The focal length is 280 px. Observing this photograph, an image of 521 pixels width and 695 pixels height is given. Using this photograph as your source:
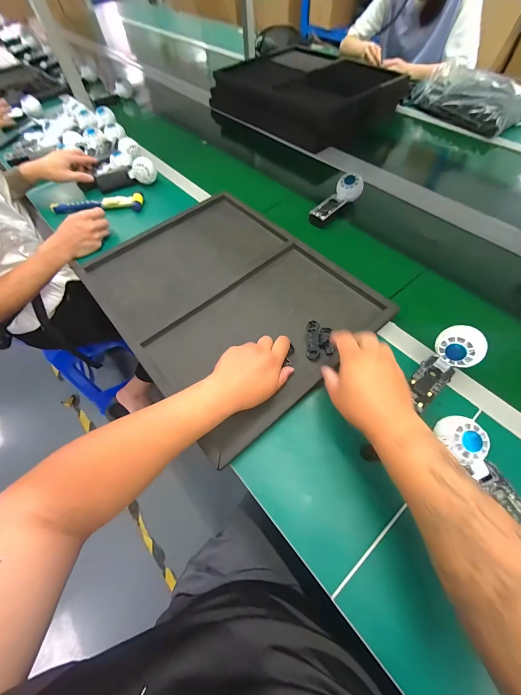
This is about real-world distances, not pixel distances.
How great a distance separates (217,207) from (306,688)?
0.86 m

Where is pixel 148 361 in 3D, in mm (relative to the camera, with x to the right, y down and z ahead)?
(-204, 26, 504)

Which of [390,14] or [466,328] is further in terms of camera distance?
[390,14]

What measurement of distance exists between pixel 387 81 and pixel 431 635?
4.696ft

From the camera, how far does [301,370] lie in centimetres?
48.1

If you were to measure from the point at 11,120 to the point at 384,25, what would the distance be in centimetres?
158.1

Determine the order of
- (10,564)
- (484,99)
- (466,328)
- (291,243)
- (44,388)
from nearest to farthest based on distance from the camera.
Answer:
(10,564) → (466,328) → (291,243) → (484,99) → (44,388)

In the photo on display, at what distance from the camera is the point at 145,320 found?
550 mm

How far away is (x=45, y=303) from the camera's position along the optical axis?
0.74 metres

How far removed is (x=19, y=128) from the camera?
1.06 metres

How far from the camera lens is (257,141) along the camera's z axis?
3.901 ft

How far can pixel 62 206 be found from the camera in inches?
30.48

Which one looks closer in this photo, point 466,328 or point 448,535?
point 448,535

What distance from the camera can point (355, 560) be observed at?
0.35 metres

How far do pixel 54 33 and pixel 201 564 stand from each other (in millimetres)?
1642

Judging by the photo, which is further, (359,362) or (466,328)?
(466,328)

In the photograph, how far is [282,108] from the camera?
3.088 feet

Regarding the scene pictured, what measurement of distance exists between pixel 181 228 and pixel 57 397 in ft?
5.42

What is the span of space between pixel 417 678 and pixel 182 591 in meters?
0.37

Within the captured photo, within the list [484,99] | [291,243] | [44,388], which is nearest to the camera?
[291,243]

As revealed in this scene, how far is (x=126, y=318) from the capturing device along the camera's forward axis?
0.54 metres

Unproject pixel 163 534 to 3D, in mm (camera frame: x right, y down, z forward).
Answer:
(-370, 710, 1055)

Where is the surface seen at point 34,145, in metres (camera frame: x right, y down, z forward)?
(-0.758, -0.677, 0.930)
